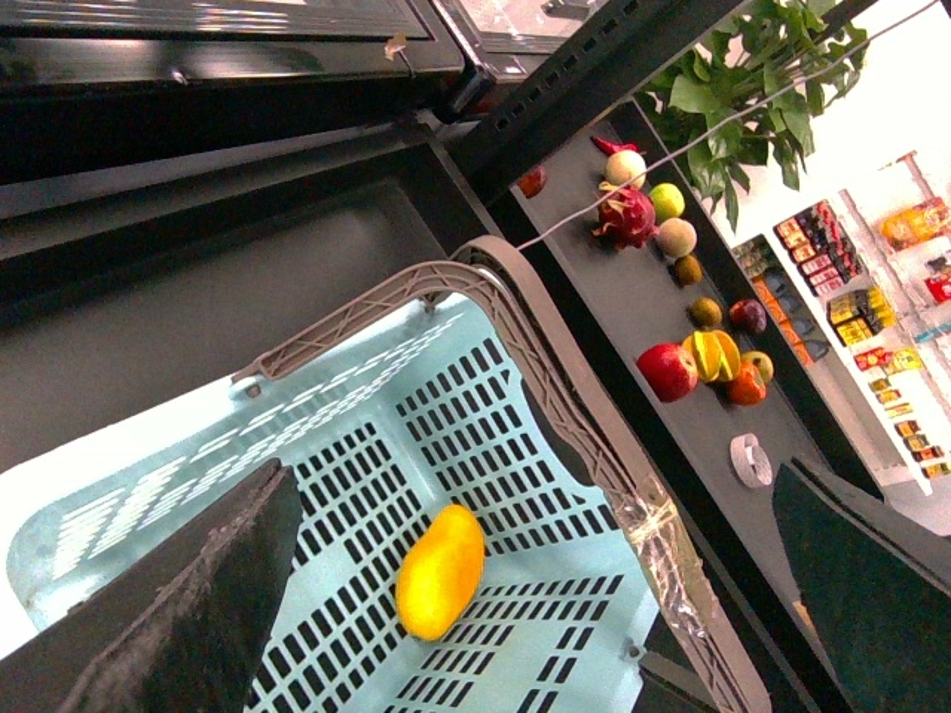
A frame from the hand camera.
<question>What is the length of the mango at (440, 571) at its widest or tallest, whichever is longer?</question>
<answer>Approximately 11.0 centimeters.</answer>
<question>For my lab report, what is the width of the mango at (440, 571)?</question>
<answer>Approximately 7.0 centimeters.</answer>
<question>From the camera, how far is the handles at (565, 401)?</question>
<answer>Approximately 25.3 centimeters.</answer>
